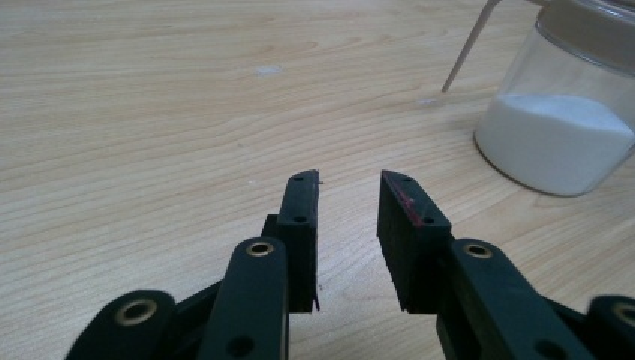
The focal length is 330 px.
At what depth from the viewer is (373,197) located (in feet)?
0.572

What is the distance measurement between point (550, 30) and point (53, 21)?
36.2 cm

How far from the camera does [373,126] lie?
219mm

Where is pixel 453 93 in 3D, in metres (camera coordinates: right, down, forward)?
(0.111, -0.071, 0.265)

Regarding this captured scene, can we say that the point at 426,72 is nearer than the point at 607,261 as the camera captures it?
No

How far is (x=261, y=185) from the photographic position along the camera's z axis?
17.0 centimetres

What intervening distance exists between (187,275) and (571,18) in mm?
222

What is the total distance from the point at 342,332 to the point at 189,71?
8.27 inches

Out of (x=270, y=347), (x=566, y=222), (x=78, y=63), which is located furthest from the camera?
(x=78, y=63)

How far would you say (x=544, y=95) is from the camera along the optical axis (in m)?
0.179

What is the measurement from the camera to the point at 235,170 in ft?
0.577

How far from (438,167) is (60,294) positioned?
0.193m

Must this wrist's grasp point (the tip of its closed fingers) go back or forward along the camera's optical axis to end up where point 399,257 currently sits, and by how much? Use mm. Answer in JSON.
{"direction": "back", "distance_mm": 29}

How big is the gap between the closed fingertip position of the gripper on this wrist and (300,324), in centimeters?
5.1

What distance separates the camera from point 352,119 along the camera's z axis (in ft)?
0.729

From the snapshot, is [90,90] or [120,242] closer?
[120,242]

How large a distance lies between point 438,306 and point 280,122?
0.158 meters

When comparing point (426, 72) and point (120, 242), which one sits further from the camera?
point (426, 72)

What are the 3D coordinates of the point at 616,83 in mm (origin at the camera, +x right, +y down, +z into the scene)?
(150, -49, 163)

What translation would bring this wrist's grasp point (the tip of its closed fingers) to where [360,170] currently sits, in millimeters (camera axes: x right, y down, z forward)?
(15, -13, 74)

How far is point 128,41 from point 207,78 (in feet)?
0.286

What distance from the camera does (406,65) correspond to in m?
0.292

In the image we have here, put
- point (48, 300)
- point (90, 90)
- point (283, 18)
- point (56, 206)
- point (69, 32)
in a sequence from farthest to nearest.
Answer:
point (283, 18) → point (69, 32) → point (90, 90) → point (56, 206) → point (48, 300)

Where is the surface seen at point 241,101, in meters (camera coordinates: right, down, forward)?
(-0.052, -0.054, 0.222)

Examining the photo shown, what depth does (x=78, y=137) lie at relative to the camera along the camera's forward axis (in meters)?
0.179

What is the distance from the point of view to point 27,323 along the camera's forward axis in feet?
0.370

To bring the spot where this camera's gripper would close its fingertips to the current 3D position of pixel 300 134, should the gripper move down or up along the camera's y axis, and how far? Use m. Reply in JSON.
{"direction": "up", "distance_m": 0.036}
